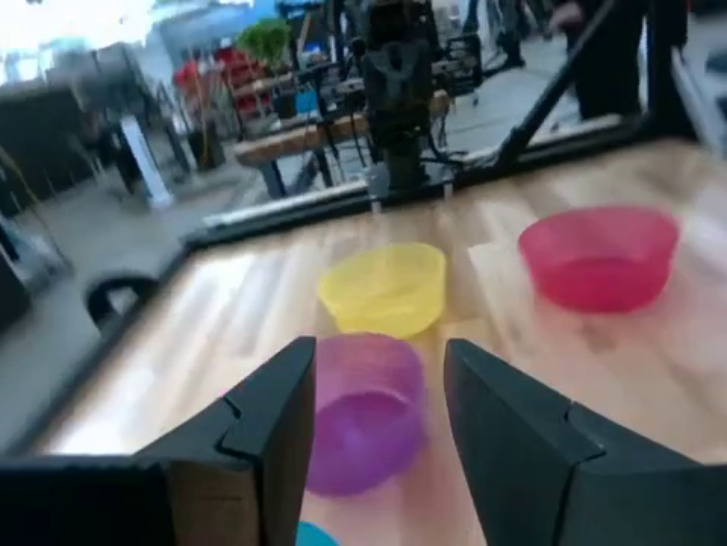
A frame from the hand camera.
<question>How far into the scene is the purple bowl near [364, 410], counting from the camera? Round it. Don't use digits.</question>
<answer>Thirty-six centimetres</answer>
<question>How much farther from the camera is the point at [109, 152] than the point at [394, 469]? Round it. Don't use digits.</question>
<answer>Four hundred fifty-three centimetres</answer>
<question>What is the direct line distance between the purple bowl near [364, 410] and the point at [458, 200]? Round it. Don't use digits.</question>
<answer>Forty-one centimetres</answer>
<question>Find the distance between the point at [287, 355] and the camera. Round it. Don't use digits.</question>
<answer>Nine centimetres</answer>
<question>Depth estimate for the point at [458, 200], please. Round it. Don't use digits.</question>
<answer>Sixty-nine centimetres</answer>
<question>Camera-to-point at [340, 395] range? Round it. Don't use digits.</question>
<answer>Thirty-seven centimetres</answer>
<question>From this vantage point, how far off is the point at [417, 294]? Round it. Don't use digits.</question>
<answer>Forty-four centimetres</answer>
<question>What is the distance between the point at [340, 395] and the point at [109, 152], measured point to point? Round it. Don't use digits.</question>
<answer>Five hundred twenty-nine centimetres</answer>
